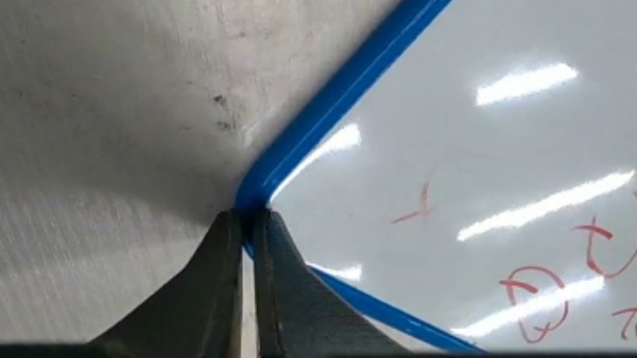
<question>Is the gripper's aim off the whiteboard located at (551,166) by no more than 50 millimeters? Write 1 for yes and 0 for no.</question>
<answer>0</answer>
